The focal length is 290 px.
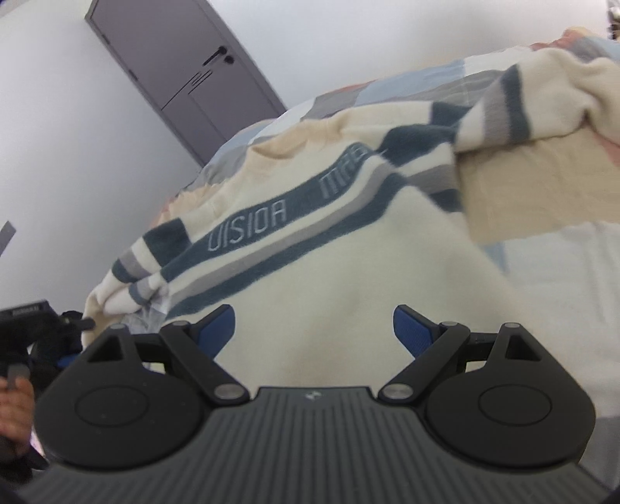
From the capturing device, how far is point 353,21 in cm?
95.0

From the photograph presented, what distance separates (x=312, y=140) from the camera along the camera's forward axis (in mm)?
506

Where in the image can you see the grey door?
[182,74]

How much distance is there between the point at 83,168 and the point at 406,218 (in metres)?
1.937

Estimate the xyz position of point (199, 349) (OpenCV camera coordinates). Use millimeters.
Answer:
(-33, 30, 74)

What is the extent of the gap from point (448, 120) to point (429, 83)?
0.206 metres

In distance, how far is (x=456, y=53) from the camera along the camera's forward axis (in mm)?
897

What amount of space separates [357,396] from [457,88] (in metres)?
0.536

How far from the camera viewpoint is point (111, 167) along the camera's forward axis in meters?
1.505

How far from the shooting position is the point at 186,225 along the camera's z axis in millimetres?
537

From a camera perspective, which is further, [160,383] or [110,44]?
[110,44]

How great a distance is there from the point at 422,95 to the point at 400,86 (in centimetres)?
11.5

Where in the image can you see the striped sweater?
(310, 271)

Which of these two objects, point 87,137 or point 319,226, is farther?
point 87,137

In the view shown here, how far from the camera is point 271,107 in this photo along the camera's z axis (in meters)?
1.475

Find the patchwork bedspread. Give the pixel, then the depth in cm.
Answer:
[523,194], 23.6 cm

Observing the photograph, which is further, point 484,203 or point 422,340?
point 484,203

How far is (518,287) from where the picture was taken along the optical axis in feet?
0.625

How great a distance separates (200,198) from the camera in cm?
82.1

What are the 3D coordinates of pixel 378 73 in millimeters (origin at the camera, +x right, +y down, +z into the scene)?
(278, -769, 1118)
